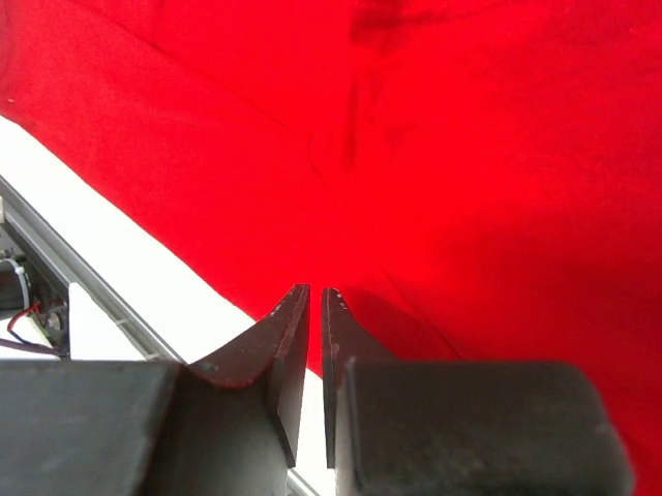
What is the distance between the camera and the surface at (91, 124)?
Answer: 12.0 in
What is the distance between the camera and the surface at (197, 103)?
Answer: 8.7 in
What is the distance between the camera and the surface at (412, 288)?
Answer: 6.2 in
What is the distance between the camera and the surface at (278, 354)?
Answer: 3.6 in
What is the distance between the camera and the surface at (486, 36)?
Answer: 4.9 in
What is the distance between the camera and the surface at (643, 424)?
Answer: 4.6 in
